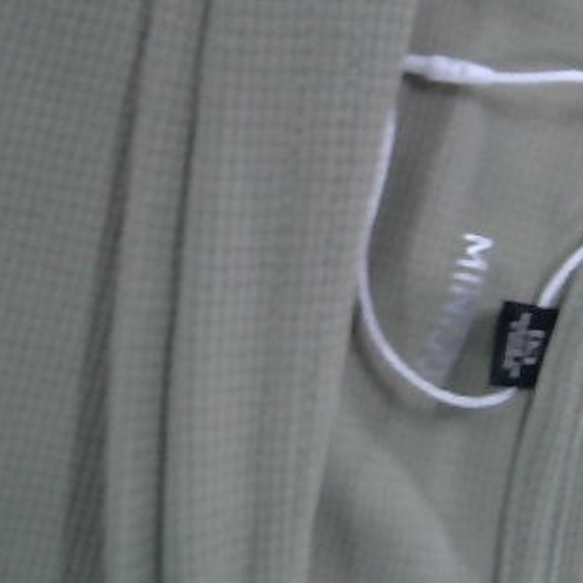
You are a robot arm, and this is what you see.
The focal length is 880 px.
Prompt: quick one: x, y, z of the black neck label from the camera in meters? axes x right, y down, z forward.
Response: 0.040, 0.007, 0.150

